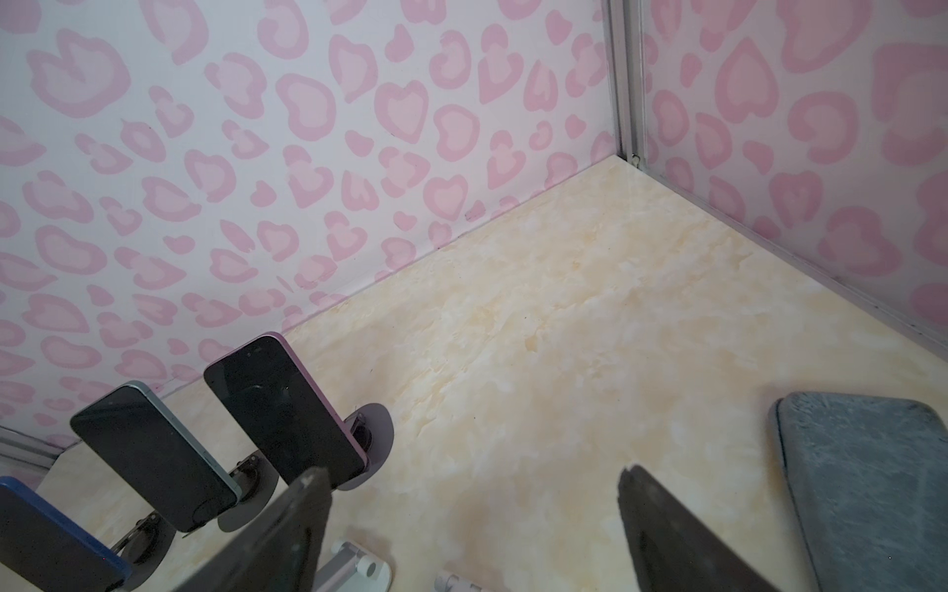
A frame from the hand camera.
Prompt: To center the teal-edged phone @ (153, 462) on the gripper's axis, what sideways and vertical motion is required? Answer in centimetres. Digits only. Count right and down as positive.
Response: -29.3, 17.9

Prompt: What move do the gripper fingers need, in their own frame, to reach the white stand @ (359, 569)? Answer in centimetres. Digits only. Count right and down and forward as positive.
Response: -8.6, 20.7, 8.1

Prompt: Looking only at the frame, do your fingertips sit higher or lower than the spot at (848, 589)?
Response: higher

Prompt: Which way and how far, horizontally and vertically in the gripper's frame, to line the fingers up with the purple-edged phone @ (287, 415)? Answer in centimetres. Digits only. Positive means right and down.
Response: -15.5, 12.4

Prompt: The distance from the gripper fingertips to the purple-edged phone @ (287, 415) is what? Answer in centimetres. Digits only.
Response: 24.9

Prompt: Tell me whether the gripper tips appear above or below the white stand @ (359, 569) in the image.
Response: above

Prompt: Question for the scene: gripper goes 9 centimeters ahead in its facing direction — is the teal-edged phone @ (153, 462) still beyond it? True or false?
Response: true

